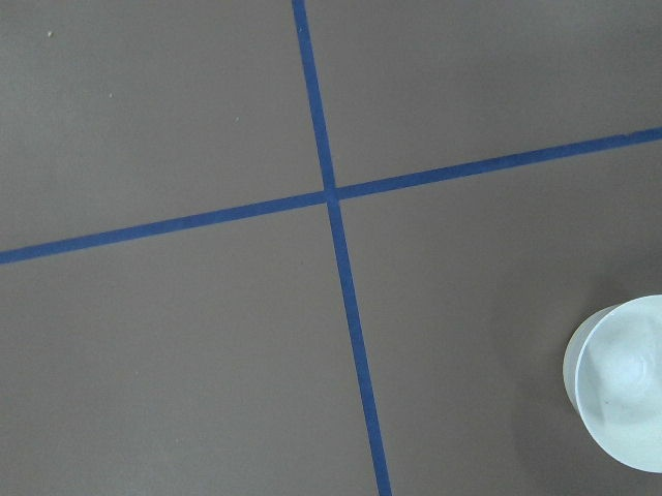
Input: Measure the straight-line distance from the point at column 323, row 395 to the point at column 414, row 279. Measure in metres.
Output: 0.115m.
Input: Depth reading at the point at column 3, row 209 in metres?
Output: 0.387m.
Input: Please tell me the depth of the point at column 588, row 247 as seen from the camera. Measure in metres.
Output: 0.373m.
Input: i need the depth for the point at column 343, row 215
Measure in metres.
Output: 0.379m.
Input: From the camera, how far is the point at column 323, row 395 in metres?
Output: 0.377m.
Input: Camera-to-point at column 414, row 279 range in metres?
Output: 0.377m.
Input: At what distance from the camera does the point at column 138, row 202 appear in metres?
Output: 0.384m.
Input: what is distance between the point at column 138, row 202 and the point at column 343, row 215
Measure in metres.
Output: 0.165m.
